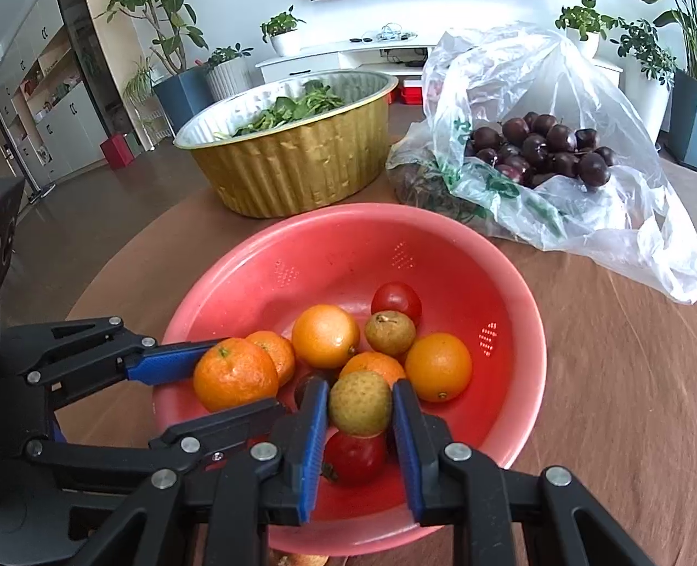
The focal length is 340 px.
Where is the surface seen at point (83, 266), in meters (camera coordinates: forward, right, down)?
(1.413, -1.446, -0.120)

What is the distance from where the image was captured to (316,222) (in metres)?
0.21

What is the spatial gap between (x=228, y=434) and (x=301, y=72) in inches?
80.73

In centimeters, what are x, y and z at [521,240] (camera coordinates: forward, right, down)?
(22.5, 12.8, -3.3)

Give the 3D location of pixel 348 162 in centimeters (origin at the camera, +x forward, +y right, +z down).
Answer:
(29.7, 0.0, -11.2)

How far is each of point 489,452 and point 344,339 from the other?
3.96 inches

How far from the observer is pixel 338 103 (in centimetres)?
35.7

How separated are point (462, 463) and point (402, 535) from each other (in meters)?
0.04

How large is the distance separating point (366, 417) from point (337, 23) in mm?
2224

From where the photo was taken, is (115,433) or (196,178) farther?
(196,178)

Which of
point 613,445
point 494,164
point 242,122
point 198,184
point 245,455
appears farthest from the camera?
point 198,184

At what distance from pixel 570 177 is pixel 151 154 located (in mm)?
2990

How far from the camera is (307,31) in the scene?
1.67 m

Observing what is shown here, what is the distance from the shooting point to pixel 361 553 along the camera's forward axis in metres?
0.09

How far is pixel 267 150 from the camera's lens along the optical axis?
0.847 ft

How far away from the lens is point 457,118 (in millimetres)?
241

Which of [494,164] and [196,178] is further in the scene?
[196,178]

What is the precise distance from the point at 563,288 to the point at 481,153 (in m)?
0.14

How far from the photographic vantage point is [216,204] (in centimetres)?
38.0

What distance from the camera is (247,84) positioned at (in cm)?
187.1

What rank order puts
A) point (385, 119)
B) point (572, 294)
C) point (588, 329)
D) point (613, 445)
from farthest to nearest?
point (385, 119), point (572, 294), point (588, 329), point (613, 445)

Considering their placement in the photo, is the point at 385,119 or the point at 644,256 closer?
the point at 644,256

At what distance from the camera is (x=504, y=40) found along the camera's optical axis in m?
0.22
